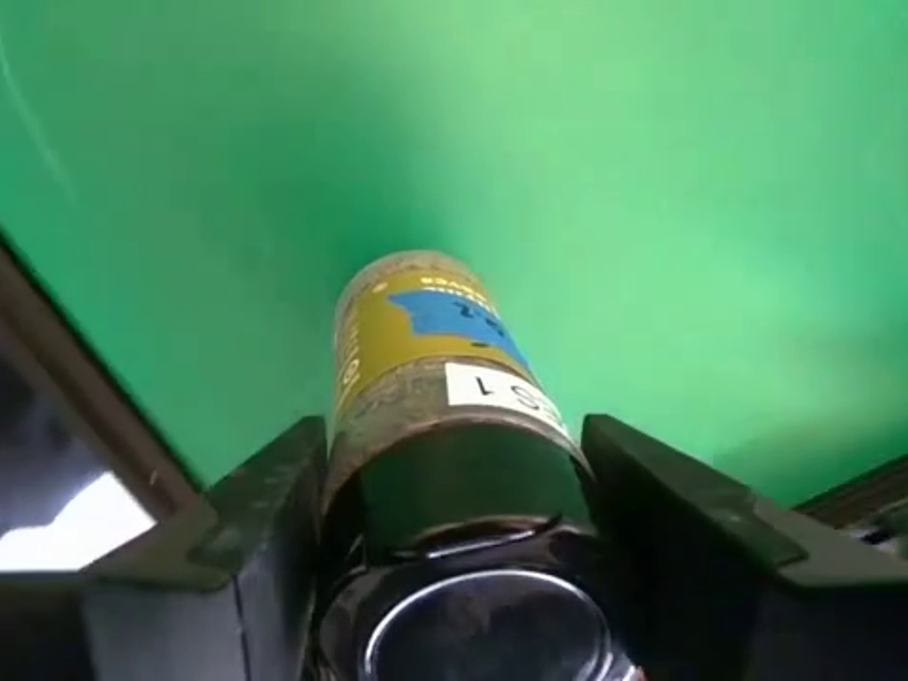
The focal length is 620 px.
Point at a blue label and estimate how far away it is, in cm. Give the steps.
Position in the image: (445, 314)
Endpoints: (390, 299), (509, 337)
Size in the image = sqrt((509 - 390)^2 + (337 - 299)^2) = 125 px
True size: about 2.6 cm
Depth = focal length * true size / size in the image = 620 * 2.6 / 125 = 12.9 cm
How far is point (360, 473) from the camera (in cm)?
8.5
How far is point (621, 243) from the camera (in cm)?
18.4
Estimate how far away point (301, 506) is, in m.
0.08
